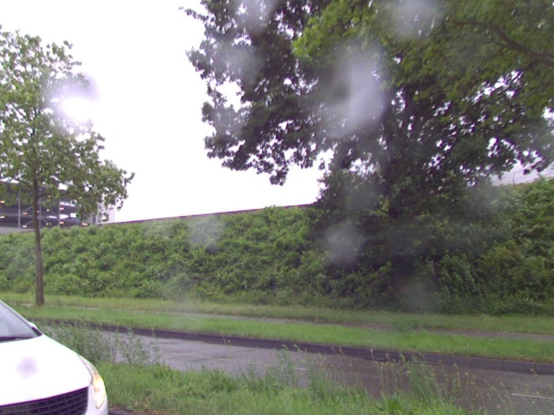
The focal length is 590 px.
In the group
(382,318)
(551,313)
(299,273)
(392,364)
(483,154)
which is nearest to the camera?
(392,364)

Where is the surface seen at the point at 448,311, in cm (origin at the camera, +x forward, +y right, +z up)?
(2359, 638, -389)

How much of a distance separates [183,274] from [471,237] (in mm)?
16698

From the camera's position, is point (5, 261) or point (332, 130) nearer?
point (332, 130)

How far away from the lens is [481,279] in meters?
25.2

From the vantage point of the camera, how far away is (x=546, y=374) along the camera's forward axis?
10753 millimetres

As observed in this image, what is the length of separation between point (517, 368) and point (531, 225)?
17959 mm

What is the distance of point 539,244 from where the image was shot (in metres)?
26.3

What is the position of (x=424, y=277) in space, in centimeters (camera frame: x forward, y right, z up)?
(2634, 612, -293)

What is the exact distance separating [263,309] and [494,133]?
10873 mm

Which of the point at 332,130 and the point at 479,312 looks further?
the point at 479,312

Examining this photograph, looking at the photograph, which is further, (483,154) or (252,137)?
(252,137)

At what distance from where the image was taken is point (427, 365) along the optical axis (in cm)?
1168

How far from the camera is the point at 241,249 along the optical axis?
113 feet

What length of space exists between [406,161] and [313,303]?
7196mm

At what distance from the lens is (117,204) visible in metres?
25.0

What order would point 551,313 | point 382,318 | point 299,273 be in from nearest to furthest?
point 382,318, point 551,313, point 299,273

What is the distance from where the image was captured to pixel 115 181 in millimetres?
23021

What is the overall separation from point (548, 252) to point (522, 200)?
167 inches

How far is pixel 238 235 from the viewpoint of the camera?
122 feet

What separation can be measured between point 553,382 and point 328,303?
630 inches

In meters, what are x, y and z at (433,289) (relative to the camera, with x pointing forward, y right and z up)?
(26.11, 6.44, -3.40)

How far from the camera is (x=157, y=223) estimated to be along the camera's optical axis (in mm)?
44674
